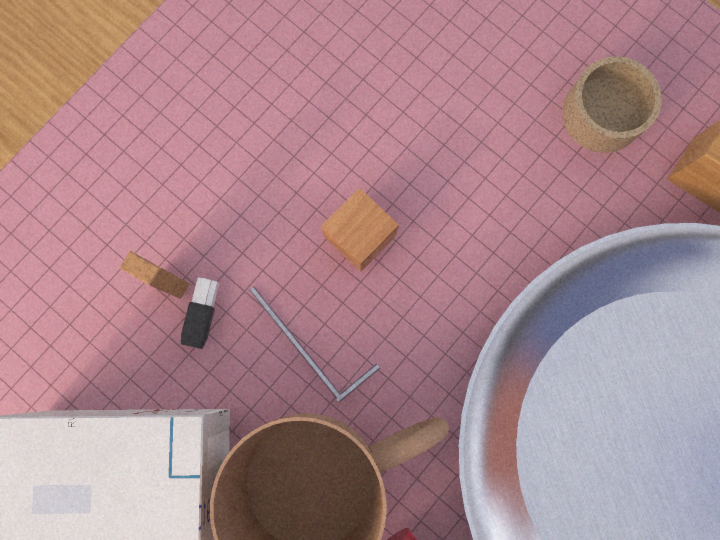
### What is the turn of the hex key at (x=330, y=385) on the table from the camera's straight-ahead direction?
39°

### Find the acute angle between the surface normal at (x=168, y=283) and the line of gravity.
90°

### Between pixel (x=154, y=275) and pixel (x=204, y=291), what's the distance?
5.3 cm

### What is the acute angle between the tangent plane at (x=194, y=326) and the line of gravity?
90°

